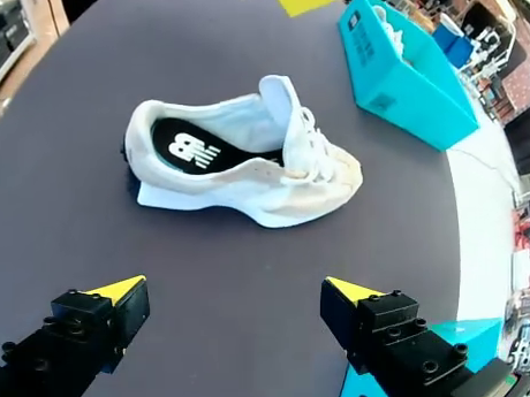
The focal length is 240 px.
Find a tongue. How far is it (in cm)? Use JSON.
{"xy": [278, 91], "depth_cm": 18.6}
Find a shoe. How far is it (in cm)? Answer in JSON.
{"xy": [228, 135], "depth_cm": 25.9}
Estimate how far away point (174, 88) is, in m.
0.34
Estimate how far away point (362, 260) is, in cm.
30.8
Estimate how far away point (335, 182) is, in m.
0.27
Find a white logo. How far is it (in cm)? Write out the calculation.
Position in the image: (190, 149)
Edge pixels: (174, 141), (212, 159)
Size in pixels = √((212 − 174)² + (159 − 141)²) = 42 px
Real size ≈ 4.3 cm
Distance from the camera = focal length × real size ÷ size in pixels = 240 × 4.3 ÷ 42 = 24.6 cm
